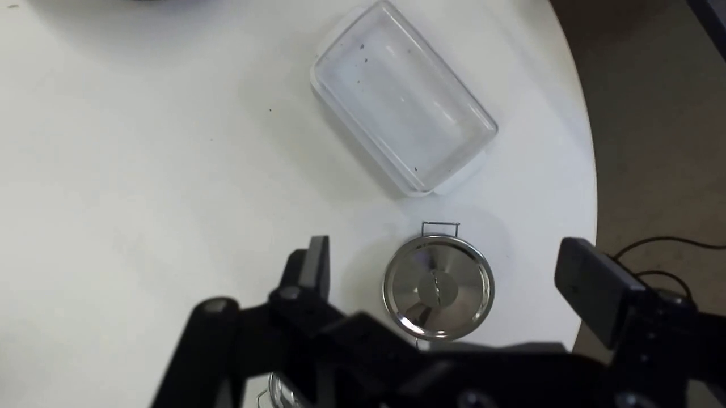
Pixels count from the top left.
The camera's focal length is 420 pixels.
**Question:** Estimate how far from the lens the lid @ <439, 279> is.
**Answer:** The distance from the camera to the lid @ <439, 279> is 14.8 in.

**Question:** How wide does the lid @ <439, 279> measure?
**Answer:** The breadth of the lid @ <439, 279> is about 3.8 in.

